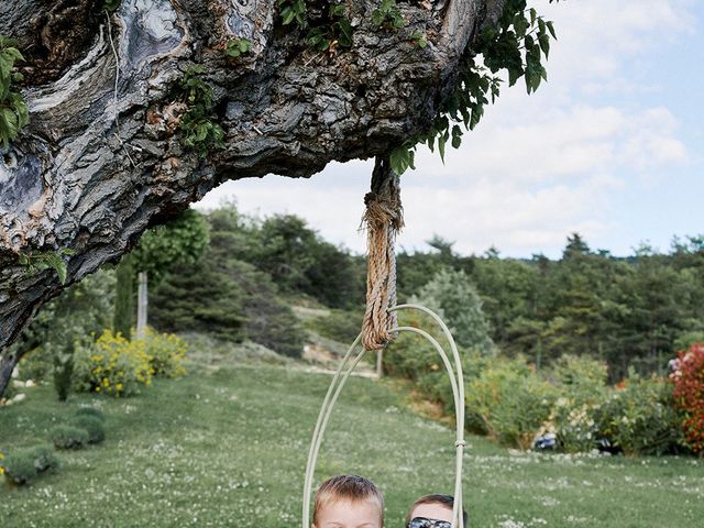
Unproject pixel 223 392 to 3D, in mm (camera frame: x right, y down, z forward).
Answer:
(-3075, 3075, 17797)

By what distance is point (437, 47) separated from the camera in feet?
8.78

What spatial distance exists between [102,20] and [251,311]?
1137 inches

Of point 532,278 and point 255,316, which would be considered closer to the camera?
point 255,316

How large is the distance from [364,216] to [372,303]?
0.43m

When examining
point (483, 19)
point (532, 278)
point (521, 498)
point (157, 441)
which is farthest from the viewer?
point (532, 278)

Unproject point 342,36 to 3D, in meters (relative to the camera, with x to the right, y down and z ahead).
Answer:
(-0.03, -0.80, 2.62)

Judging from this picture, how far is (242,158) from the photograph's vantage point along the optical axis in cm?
272

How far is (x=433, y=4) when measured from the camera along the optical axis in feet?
8.80

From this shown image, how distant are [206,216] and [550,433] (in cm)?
2320

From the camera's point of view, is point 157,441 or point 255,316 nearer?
point 157,441

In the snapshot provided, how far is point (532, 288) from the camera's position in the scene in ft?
121

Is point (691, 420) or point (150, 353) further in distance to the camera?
point (150, 353)

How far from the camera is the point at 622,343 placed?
29.2 m

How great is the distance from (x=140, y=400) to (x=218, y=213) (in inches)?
939

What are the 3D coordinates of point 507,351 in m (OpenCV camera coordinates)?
(7.30, 4.10, 34.78)

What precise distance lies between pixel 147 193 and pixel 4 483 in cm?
727

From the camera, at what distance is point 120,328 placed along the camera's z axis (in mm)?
18906

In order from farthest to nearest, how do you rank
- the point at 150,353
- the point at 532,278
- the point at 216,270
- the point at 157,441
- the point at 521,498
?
the point at 532,278 > the point at 216,270 > the point at 150,353 > the point at 157,441 > the point at 521,498

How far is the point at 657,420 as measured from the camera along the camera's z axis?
12.3m

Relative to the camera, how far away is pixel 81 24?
242 cm

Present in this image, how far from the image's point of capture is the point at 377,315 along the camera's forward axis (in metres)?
3.38

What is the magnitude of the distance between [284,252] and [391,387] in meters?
17.5
